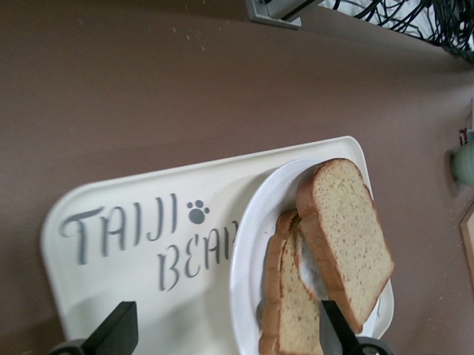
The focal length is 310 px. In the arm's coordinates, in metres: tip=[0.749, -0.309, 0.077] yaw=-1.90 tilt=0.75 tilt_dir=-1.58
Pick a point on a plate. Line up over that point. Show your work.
Plate: at (274, 198)
Spot straight below the gripper: (165, 288)
Gap right in the image ≈ 0.096 m
Gap up in the image ≈ 0.069 m
Image right, in the arm's axes = (cos(yaw), sin(yaw)) = (cos(-1.90), sin(-1.90)) = (-0.323, -0.946)
Image up, in the arm's axes = (-sin(yaw), cos(yaw)) = (0.946, -0.323)
Move = gap right × image right + gap up × image up = 0.096 × (-0.323, -0.946) + 0.069 × (0.946, -0.323) = (0.034, -0.113) m
New position = tip + move = (0.749, -0.309) + (0.034, -0.113) = (0.783, -0.422) m
Length of the move = √(0.034² + (-0.113)²) = 0.118 m
Lined up before the move (within 0.02 m)? 0.118 ≥ 0.02, so no
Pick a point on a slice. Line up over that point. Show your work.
Slice: at (341, 228)
Spot straight below the gripper: (165, 288)
Gap right in the image ≈ 0.137 m
Gap up in the image ≈ 0.041 m
Image right, in the arm's axes = (cos(yaw), sin(yaw)) = (cos(-1.90), sin(-1.90)) = (-0.323, -0.946)
Image up, in the arm's axes = (-sin(yaw), cos(yaw)) = (0.946, -0.323)
Move = gap right × image right + gap up × image up = 0.137 × (-0.323, -0.946) + 0.041 × (0.946, -0.323) = (-0.005, -0.143) m
New position = tip + move = (0.749, -0.309) + (-0.005, -0.143) = (0.744, -0.452) m
Length of the move = √((-0.005)² + (-0.143)²) = 0.143 m
Lined up before the move (within 0.02 m)? 0.143 ≥ 0.02, so no
